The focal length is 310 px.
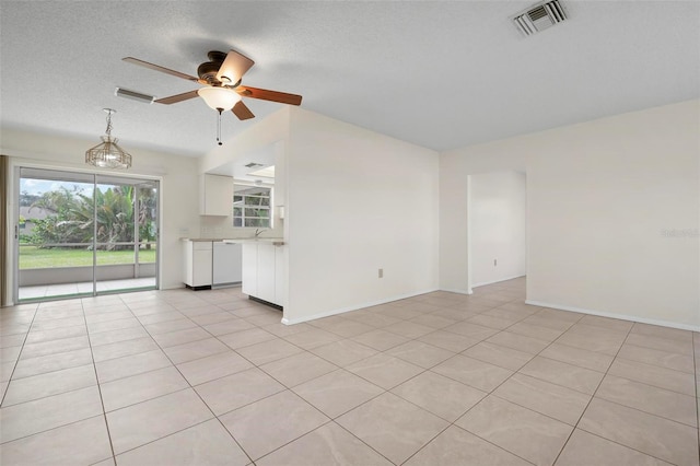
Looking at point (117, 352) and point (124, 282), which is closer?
point (117, 352)

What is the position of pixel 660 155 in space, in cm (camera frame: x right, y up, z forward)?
(371, 92, 369)

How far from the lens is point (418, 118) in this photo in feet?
13.5

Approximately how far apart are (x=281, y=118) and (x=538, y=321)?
405 cm

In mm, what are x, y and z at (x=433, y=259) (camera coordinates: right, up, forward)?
(1564, -501, 5762)

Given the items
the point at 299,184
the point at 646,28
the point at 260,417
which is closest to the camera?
the point at 260,417

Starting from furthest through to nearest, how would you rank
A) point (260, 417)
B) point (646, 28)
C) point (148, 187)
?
1. point (148, 187)
2. point (646, 28)
3. point (260, 417)

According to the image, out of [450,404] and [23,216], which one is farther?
[23,216]

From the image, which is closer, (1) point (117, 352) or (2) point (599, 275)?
(1) point (117, 352)

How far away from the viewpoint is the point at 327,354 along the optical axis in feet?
9.09

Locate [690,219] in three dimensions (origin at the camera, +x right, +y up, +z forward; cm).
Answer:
(390, 16, 353)

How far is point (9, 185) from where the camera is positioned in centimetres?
451

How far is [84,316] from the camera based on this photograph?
3975mm

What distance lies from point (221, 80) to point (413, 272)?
161 inches

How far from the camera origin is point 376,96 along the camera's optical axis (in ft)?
11.3

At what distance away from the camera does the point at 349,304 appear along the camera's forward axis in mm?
4293

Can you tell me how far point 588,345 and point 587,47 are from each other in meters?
2.68

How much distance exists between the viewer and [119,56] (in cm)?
262

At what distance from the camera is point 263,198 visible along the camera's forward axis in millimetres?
7328

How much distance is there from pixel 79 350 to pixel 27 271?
4.75 m

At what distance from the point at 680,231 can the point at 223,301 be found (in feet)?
20.0

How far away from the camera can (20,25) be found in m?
2.21

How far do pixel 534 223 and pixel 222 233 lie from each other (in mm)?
5776
